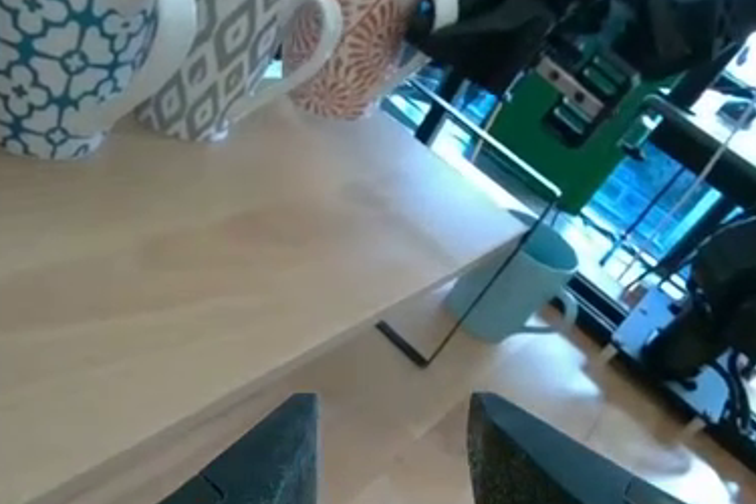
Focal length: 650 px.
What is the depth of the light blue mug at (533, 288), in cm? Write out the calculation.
Real size ≈ 11.5 cm
Edges: (470, 331), (577, 260)
Size in the image = √((577 − 470)² + (331 − 260)²) = 128 px
Depth = focal length × real size / size in the image = 650 × 11.5 / 128 = 58.4 cm
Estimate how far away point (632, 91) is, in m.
0.374
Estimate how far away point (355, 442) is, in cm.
44.9
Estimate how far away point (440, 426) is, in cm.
49.7
